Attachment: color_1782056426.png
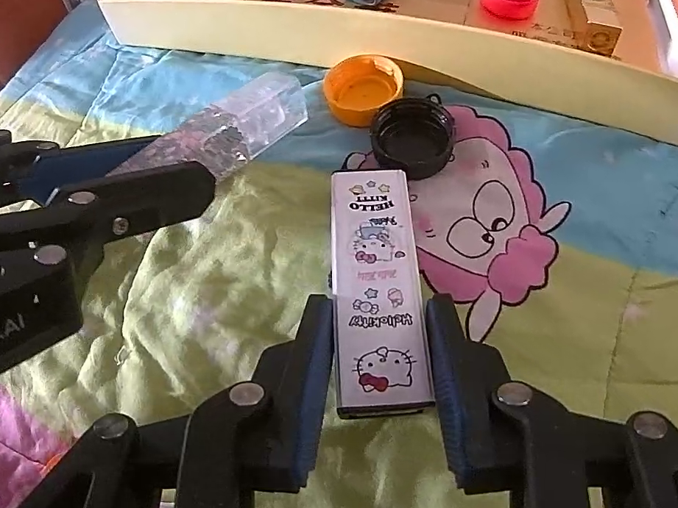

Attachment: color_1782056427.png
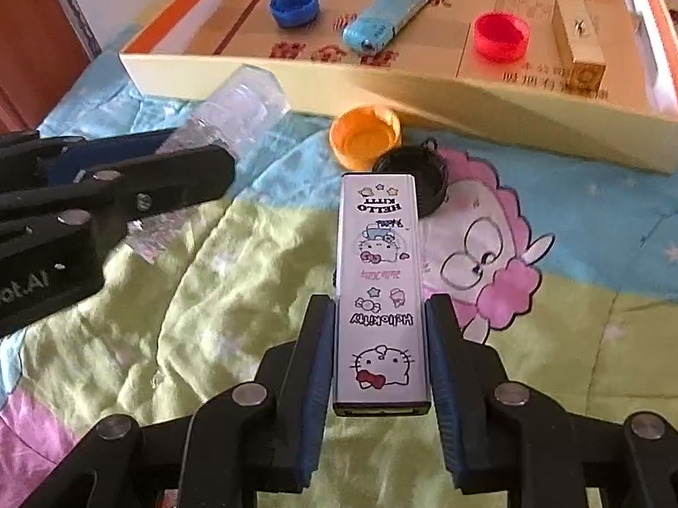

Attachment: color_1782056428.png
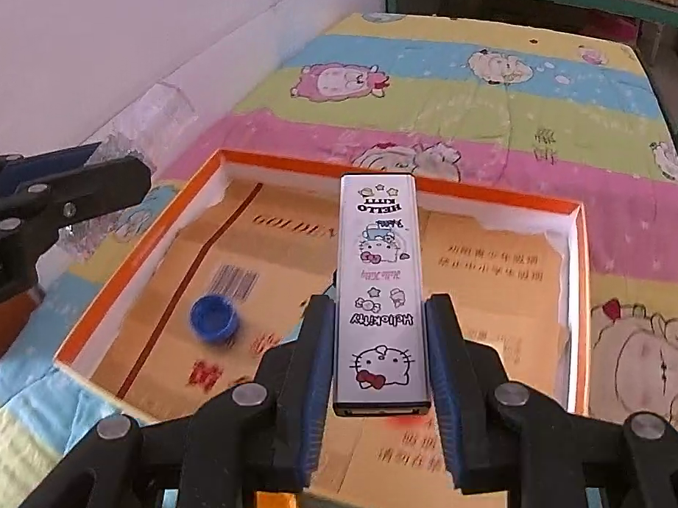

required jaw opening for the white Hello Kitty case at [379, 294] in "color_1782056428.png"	2.4 centimeters
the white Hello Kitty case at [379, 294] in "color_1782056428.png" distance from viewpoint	12.3 centimeters
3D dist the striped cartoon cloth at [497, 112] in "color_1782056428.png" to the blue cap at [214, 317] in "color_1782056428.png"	35.1 centimeters
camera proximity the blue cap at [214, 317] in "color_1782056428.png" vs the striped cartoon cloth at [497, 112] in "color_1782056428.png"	the blue cap
